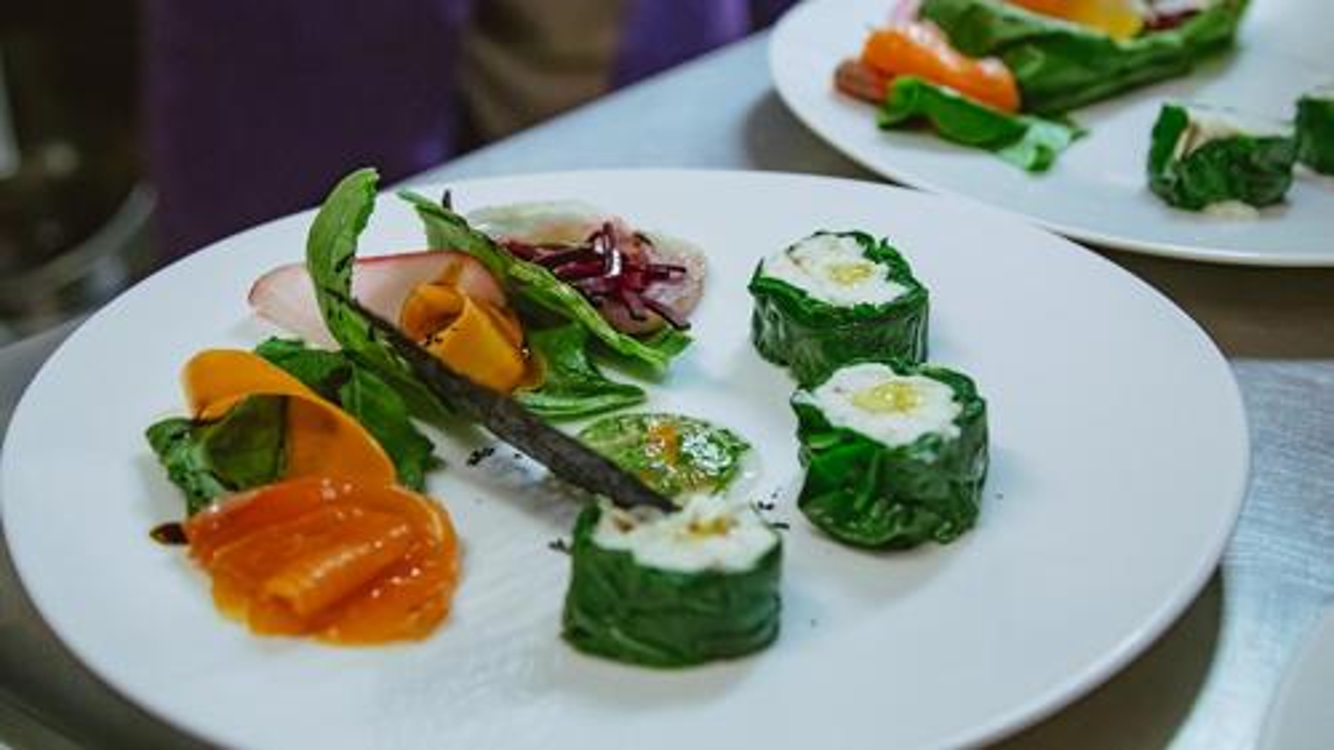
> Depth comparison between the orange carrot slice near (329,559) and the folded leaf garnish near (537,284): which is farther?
folded leaf garnish
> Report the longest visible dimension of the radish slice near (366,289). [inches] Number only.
2.3
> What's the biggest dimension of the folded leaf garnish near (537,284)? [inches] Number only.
3.0
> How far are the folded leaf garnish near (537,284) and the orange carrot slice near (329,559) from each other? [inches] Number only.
4.9
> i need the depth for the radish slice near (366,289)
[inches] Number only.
28.4
